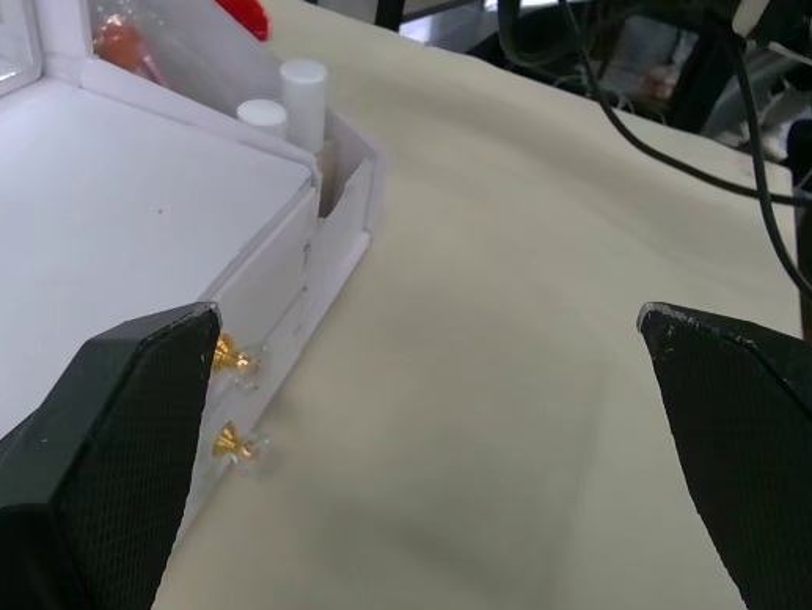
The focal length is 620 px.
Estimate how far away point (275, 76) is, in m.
0.348
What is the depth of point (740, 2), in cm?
28.7
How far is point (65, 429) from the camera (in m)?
0.062
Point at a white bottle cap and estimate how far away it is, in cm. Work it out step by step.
Position in the image: (259, 112)
Endpoints: (243, 105), (286, 124)
Size in the image = sqrt((286 - 243)^2 + (124 - 105)^2) = 47 px
True size ≈ 2.3 cm
Depth = focal length * true size / size in the image = 620 * 2.3 / 47 = 30.3 cm
